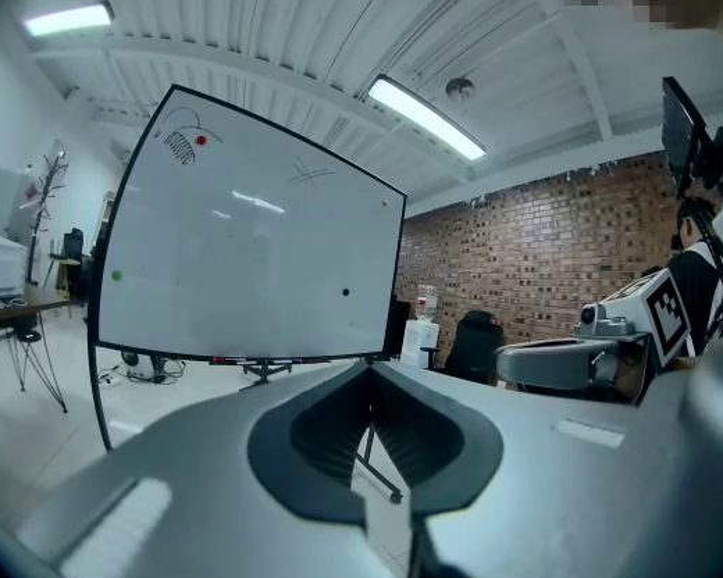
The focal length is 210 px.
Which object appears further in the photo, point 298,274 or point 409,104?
point 409,104

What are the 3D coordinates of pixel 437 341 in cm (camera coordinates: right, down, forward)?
(94.7, 67.3, 255.3)

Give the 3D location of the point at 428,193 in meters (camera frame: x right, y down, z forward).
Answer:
(1.065, -1.491, 2.994)

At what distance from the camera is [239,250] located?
647 mm

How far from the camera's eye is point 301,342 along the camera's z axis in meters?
0.819

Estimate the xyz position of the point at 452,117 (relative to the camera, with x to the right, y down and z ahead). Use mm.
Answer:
(895, -1670, 1551)

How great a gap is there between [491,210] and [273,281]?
2.414 metres

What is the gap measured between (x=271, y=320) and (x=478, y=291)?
7.045 feet

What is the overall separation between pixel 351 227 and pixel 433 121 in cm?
122.6

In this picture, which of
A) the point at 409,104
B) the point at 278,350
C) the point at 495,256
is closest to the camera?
the point at 278,350

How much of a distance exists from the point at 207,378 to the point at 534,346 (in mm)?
2448

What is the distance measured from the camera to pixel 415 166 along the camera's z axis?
2.520 metres

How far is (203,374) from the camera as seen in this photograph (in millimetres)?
1798

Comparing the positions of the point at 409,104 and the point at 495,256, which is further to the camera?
the point at 495,256

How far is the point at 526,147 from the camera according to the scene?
5.278 feet

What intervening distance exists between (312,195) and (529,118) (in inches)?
86.16

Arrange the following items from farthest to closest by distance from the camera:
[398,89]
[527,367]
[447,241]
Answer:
[447,241]
[398,89]
[527,367]

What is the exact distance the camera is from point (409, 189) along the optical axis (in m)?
3.244

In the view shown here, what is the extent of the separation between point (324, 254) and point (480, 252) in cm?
202.9

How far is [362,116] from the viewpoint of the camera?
162.1cm

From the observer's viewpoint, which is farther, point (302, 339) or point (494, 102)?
point (494, 102)

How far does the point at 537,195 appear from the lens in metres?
1.595

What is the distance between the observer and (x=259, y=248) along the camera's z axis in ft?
2.246
